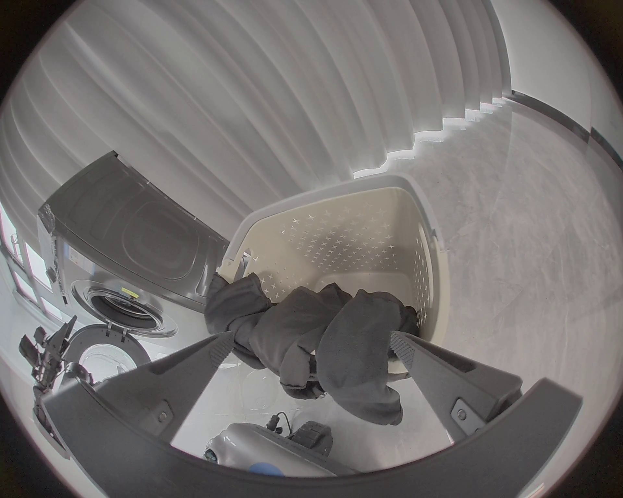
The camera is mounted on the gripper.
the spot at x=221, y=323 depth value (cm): 23.6
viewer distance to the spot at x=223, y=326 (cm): 23.2
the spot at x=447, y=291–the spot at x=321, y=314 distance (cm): 18.2
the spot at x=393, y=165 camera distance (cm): 72.7
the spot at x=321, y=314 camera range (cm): 25.3
